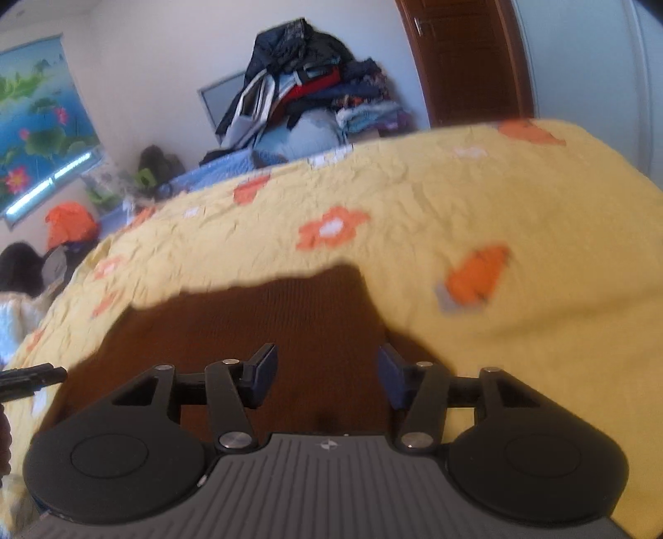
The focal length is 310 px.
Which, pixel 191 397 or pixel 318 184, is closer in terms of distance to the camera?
pixel 191 397

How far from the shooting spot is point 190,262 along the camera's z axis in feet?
1.516

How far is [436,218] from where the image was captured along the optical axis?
328 millimetres

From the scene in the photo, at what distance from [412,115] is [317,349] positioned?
2.337 m

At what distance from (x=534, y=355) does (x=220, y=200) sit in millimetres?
656

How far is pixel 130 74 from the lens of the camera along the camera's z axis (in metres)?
2.009

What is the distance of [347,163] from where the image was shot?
1.850 ft

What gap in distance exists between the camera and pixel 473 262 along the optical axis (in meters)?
0.256

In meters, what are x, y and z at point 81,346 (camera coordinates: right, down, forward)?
(-0.409, 0.117, 0.378)

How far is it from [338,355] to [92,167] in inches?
110.63

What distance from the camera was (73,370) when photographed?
1.070 ft

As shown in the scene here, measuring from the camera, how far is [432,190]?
0.381 m

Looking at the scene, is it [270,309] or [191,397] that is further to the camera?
[270,309]

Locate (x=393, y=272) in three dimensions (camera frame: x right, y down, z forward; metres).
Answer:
(0.061, -0.004, 0.285)

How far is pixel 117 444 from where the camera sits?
0.046 meters

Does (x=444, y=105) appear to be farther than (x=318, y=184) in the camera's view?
Yes

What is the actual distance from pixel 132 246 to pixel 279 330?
23.78 inches

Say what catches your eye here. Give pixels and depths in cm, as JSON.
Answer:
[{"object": "orange bag", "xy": [70, 226], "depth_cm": 117.9}]
